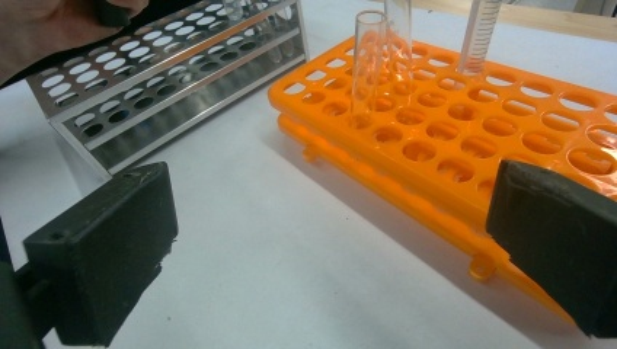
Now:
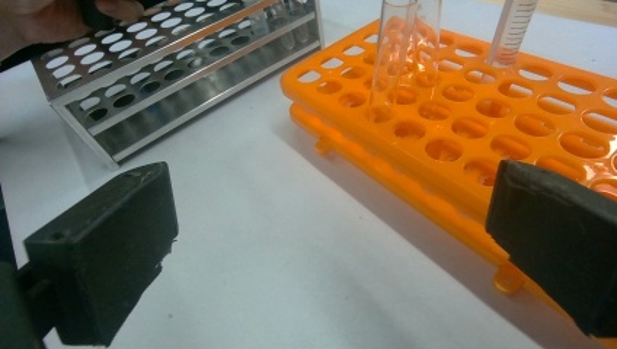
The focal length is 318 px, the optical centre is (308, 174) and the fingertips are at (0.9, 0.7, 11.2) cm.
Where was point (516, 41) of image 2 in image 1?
[482, 51]
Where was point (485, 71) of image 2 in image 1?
[456, 79]
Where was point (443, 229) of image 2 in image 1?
[424, 225]
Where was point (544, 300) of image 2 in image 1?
[523, 289]
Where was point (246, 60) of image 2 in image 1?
[235, 74]
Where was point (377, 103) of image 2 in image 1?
[358, 111]
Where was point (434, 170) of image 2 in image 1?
[412, 171]
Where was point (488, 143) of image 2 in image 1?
[458, 143]
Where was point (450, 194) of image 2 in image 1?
[427, 191]
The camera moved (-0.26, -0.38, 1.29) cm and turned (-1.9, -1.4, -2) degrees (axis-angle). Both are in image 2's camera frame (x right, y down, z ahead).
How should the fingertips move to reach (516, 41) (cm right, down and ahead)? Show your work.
Match in image 1: (482, 51)
Lens distortion: small
With the camera's turn undone = (482, 51) rotated by (1.9, 1.4, 2) degrees = (499, 43)
Shift in x = 499 − 516 = -17 px
Pixels from centre = 499 − 308 = 191 px
Depth = (focal length × move right − pixels from centre × move ahead) / shift = (318 × (-0.26) − 191 × 1.29) / (-17) = (-82.68 − 246.39) / (-17) = -329.07 / (-17) = 19.4 cm
Right of the camera ≈ 12.9 cm
Down from the camera ≈ -8.2 cm
From the fingertips = (right, down, depth) − fingertips = (12.9, -8.2, 19.4) − (0.9, 0.7, 11.2) = (12.0, -8.9, 8.2) cm
Between the fingers? no
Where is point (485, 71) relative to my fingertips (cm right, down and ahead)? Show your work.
Match in image 1: (456, 79)
Lens distortion: small
With the camera's turn undone = (456, 79) rotated by (1.9, 1.4, 2) degrees = (471, 72)
Shift in x = 471 − 485 = -14 px
Pixels from centre = 471 − 308 = 163 px
Depth = (focal length × move right − pixels from centre × move ahead) / shift = (318 × (-0.26) − 163 × 1.29) / (-14) = (-82.68 − 210.27) / (-14) = -292.95 / (-14) = 20.9 cm
Right of the camera ≈ 11.8 cm
Down from the camera ≈ -6.8 cm
From the fingertips = (right, down, depth) − fingertips = (11.8, -6.8, 20.9) − (0.9, 0.7, 11.2) = (10.9, -7.5, 9.7) cm
Between the fingers? no
